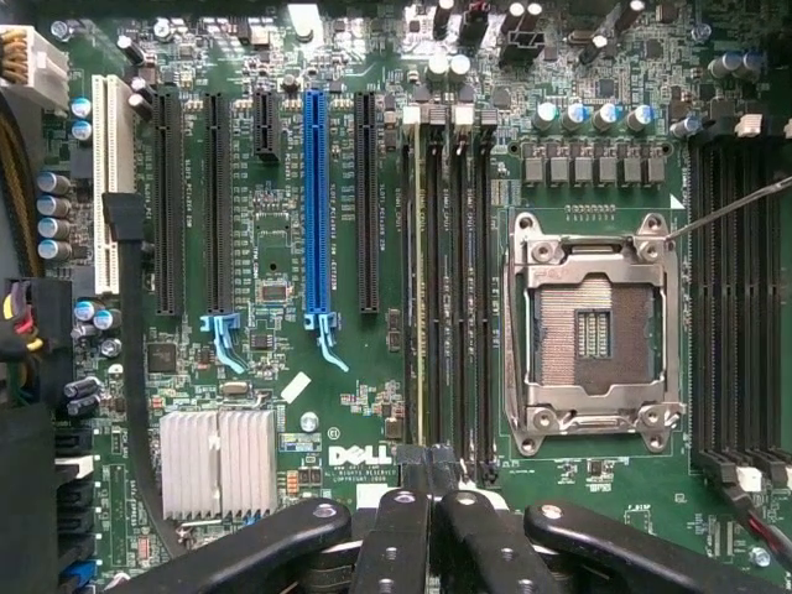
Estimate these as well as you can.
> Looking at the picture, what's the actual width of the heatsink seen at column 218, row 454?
I'd put it at 0.045 m.
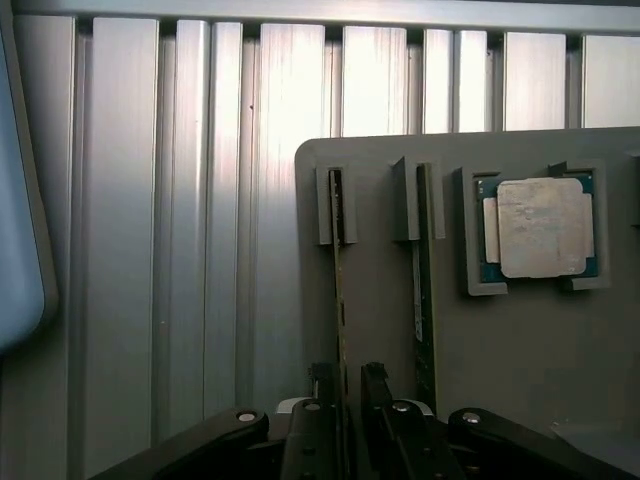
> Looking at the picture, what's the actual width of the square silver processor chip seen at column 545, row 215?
I'd put it at 0.043 m.
